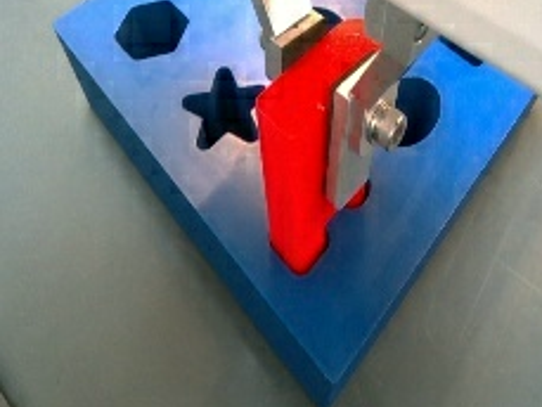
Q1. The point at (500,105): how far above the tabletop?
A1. About 4.9 cm.

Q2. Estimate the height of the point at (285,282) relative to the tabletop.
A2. About 4.8 cm.

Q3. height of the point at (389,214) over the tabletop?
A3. About 4.9 cm.

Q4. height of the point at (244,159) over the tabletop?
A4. About 4.9 cm.

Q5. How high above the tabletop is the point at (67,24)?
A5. About 4.8 cm.

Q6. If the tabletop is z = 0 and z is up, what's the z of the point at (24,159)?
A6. About 0.0 cm.

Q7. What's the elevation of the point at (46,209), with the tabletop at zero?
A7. About 0.0 cm.

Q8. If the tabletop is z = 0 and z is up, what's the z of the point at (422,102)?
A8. About 3.6 cm.

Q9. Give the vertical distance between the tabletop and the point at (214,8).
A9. About 4.9 cm.

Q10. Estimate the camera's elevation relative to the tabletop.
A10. About 19.4 cm.

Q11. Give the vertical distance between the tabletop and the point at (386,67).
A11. About 12.1 cm.

